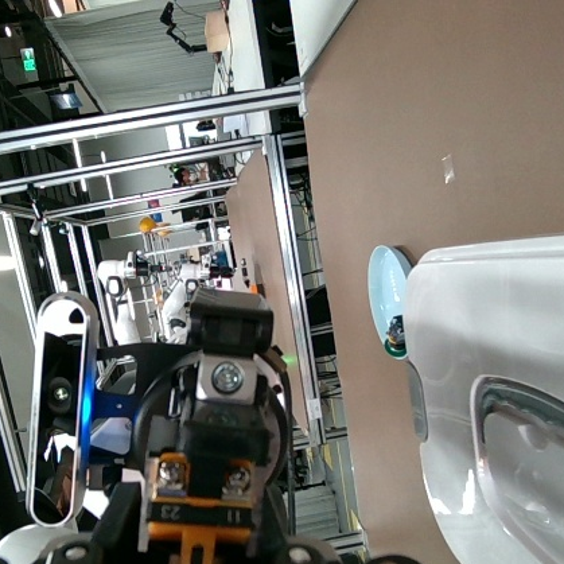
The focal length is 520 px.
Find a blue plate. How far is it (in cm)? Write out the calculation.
Pixel: (388, 269)
Edge pixels: (385, 351), (390, 247)
Apparent size = sqrt((390 - 385)^2 + (351 - 247)^2) = 104 px
Real size: about 17.0 cm
Depth = focal length * real size / apparent size = 520 * 17.0 / 104 = 85.0 cm
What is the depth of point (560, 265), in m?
0.22
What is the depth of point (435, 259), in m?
0.35
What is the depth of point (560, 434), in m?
0.24
